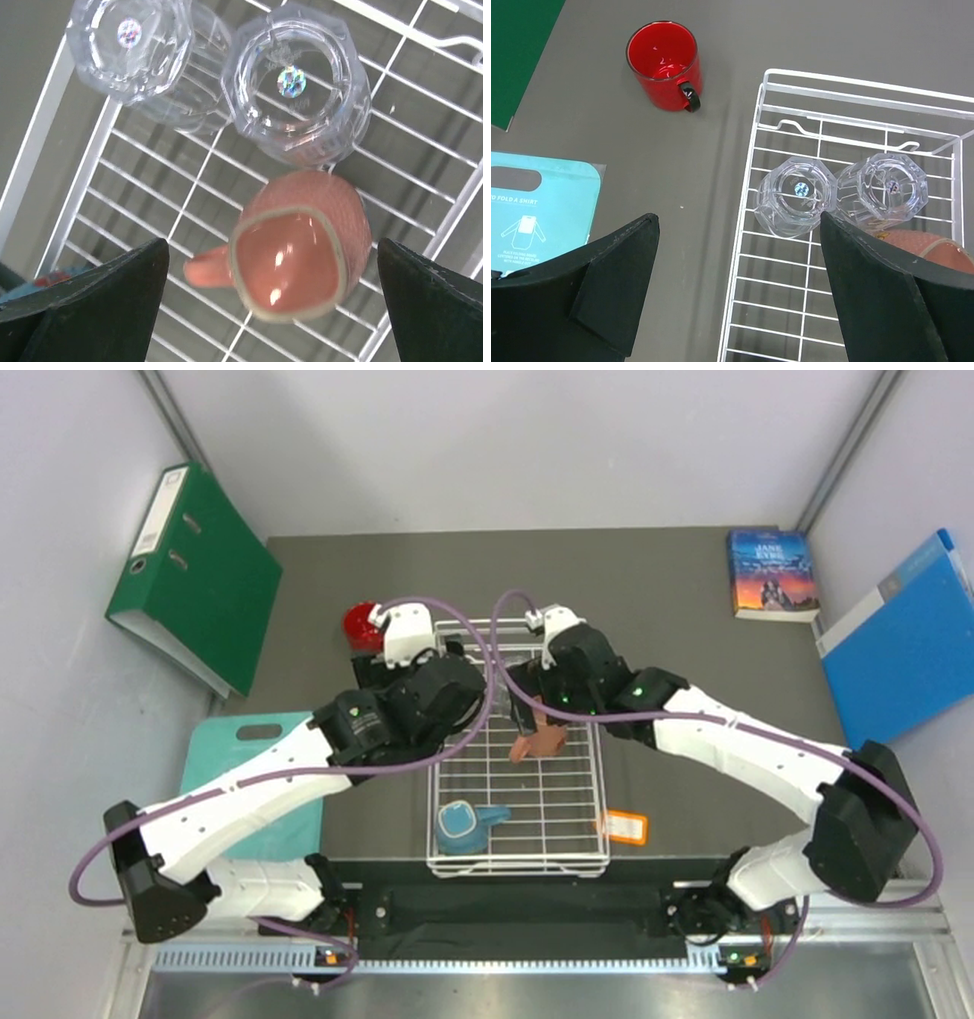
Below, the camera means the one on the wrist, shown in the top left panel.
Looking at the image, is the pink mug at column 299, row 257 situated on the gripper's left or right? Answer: right
